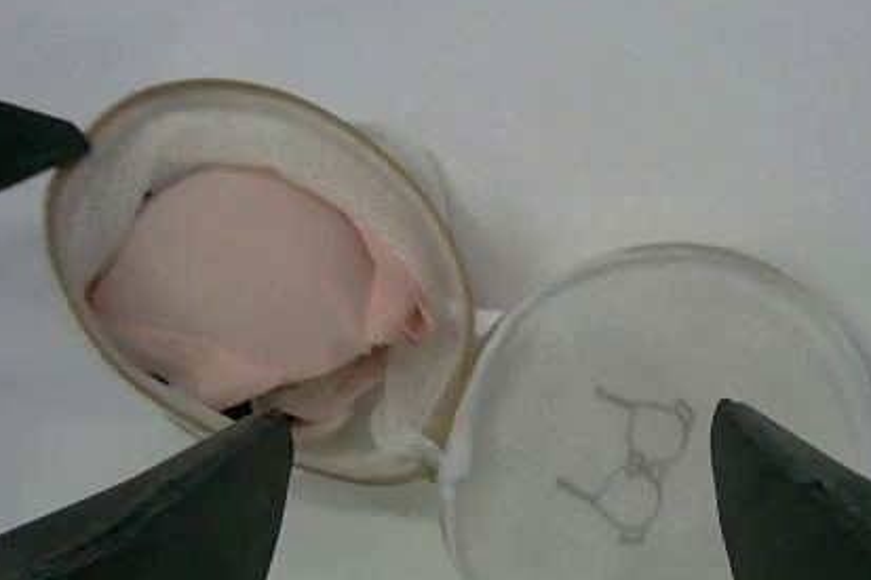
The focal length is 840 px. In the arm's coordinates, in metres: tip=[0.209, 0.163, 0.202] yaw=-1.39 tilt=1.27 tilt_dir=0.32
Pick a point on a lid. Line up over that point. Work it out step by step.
Lid: pixel (581, 526)
Spot straight below the gripper: (714, 533)
Offset right in the image ≈ -0.051 m
Offset up in the image ≈ 0.006 m
Image right, in the arm's axes = (cos(yaw), sin(yaw)) = (cos(-1.39), sin(-1.39)) = (0.180, -0.984)
Image up, in the arm's axes = (-sin(yaw), cos(yaw)) = (0.984, 0.180)
Move = offset right × image right + offset up × image up = -0.051 × (0.180, -0.984) + 0.006 × (0.984, 0.180) = (-0.003, 0.051) m
Target = tip + move = (0.209, 0.163) + (-0.003, 0.051) = (0.206, 0.214) m
Distance to move = √((-0.003)² + 0.051²) = 0.051 m
Lined up already (within 0.02 m)? 0.051 ≥ 0.02, so no
